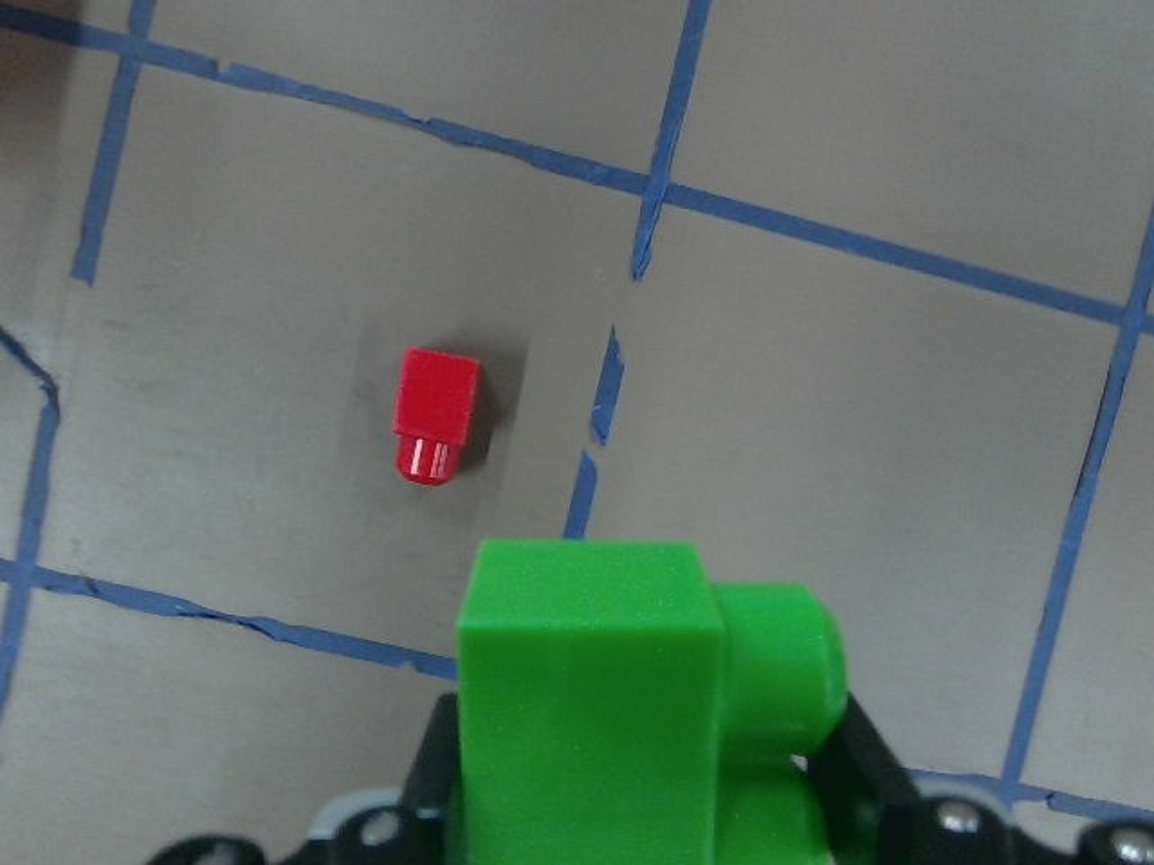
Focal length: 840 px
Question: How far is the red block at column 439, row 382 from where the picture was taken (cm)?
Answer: It's 35 cm away.

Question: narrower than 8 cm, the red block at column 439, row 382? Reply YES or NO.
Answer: YES

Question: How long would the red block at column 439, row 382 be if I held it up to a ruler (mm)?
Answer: Roughly 56 mm at its longest.

